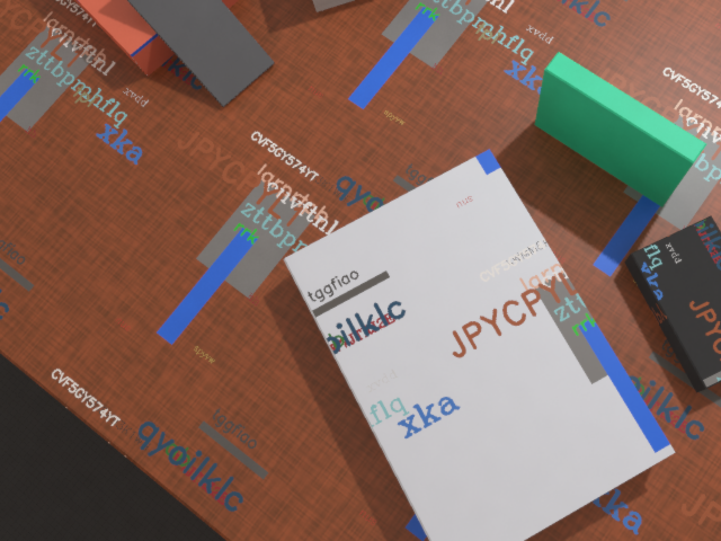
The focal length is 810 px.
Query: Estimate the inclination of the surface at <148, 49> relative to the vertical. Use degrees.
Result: Around 1 deg
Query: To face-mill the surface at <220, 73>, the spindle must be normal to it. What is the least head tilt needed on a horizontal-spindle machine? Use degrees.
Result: Around 62 deg
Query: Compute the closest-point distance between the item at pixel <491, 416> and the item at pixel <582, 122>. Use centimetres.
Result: Around 4.0 cm
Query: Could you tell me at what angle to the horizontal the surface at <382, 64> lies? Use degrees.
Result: Around 0 deg
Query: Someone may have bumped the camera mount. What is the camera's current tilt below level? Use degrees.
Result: Around 74 deg
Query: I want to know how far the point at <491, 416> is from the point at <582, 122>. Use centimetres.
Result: Around 17.0 cm
